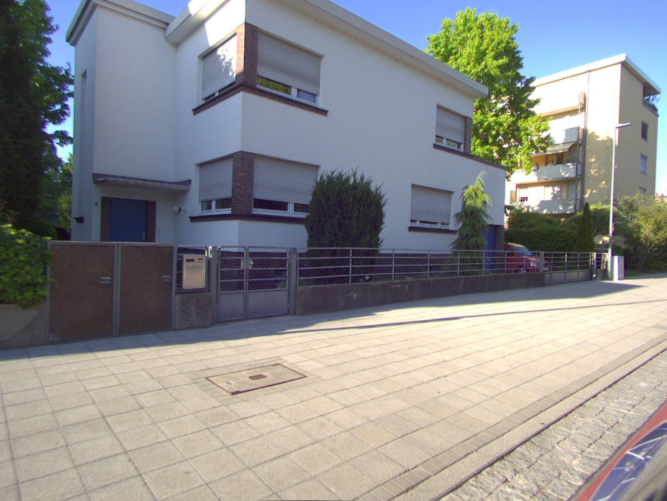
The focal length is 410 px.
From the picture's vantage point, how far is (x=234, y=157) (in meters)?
10.3

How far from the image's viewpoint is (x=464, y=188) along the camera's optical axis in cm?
1718

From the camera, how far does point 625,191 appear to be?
3368 cm

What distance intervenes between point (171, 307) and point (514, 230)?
21.6m

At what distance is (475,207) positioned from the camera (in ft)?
48.2

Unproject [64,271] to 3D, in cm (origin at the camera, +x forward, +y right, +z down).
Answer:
(496, -336, 25)

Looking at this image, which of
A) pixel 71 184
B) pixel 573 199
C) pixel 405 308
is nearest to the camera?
pixel 405 308

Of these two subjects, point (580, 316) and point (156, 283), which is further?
point (580, 316)

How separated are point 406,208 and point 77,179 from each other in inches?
435

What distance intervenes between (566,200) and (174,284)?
3573cm

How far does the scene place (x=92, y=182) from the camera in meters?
11.5

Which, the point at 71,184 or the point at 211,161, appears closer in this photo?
the point at 211,161

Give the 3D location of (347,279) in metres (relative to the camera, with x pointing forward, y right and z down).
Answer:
(9.45, 0.29, 0.64)

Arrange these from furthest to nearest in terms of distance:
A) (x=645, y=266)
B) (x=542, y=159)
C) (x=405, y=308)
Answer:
(x=542, y=159)
(x=645, y=266)
(x=405, y=308)

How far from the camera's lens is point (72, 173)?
44.3 feet

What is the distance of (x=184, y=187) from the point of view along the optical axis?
40.4ft

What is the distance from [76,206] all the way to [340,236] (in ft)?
30.7

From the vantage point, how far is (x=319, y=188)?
9312 mm

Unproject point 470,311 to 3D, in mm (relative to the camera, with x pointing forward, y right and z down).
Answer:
(8806, 2820, 1208)

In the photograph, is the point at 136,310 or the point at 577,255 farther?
the point at 577,255

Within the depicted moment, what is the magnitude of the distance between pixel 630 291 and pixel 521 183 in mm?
26053

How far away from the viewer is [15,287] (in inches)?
180

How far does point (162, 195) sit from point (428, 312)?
30.0 ft
